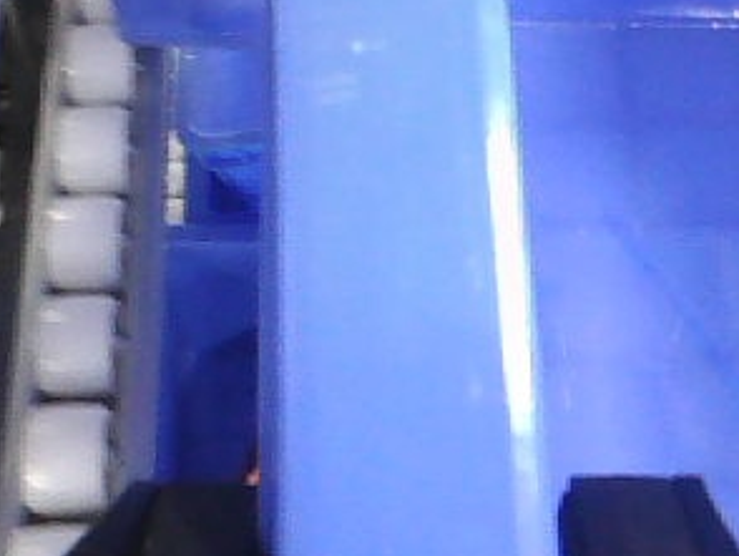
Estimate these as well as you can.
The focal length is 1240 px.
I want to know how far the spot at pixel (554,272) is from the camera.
0.296 meters

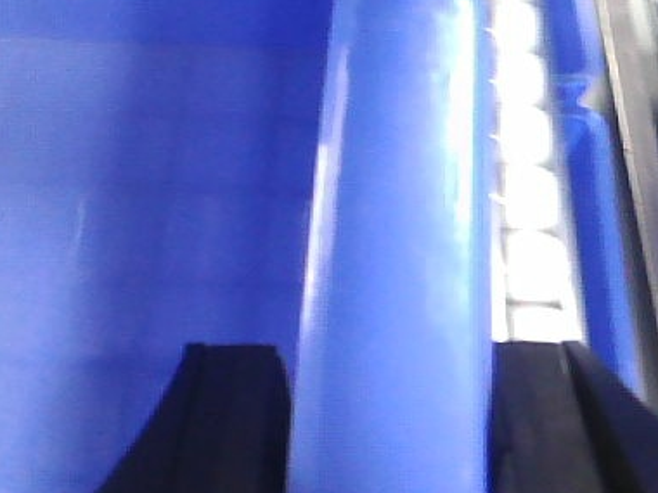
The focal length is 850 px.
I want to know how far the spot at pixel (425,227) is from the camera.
0.100 meters

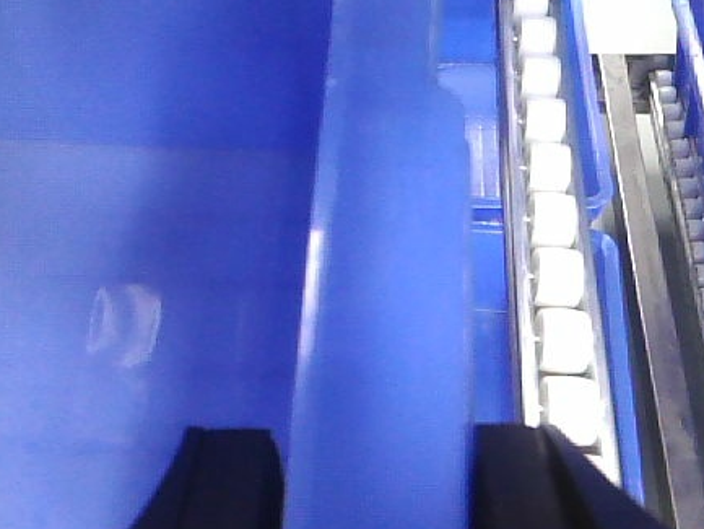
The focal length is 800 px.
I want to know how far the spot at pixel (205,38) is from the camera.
0.249 meters

